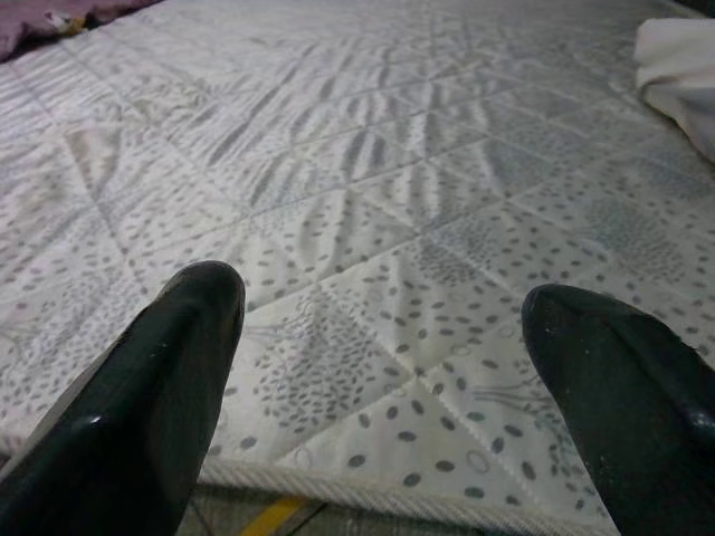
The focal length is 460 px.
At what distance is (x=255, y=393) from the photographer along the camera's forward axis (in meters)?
0.250

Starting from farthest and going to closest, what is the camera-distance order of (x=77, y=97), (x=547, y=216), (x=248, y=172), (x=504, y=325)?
(x=77, y=97)
(x=248, y=172)
(x=547, y=216)
(x=504, y=325)

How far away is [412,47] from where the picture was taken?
0.796m

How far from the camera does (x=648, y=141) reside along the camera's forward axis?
503mm

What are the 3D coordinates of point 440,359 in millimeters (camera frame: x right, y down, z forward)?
(48, 54, 267)

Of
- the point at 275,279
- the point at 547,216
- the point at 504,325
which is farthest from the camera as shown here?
the point at 547,216

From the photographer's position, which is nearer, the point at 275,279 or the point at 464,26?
the point at 275,279

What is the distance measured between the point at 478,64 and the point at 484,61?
0.060ft

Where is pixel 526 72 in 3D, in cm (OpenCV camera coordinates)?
(25.7, -30.1, 68.9)

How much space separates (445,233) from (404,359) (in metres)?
0.132

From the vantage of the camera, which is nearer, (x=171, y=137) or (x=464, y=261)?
(x=464, y=261)

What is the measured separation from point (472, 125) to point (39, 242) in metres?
0.449

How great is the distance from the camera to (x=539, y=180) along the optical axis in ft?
1.415

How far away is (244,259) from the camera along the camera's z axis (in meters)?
0.339

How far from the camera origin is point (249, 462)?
22.1 centimetres

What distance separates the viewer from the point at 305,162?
459 mm

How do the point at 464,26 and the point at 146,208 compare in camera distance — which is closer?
the point at 146,208

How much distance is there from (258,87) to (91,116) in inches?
8.55

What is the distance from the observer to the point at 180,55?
0.773 m

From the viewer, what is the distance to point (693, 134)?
468mm

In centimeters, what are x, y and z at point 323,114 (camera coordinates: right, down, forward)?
(-4.5, -18.9, 55.5)

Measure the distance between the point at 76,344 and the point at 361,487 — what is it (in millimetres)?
197

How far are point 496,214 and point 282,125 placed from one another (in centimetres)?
28.3
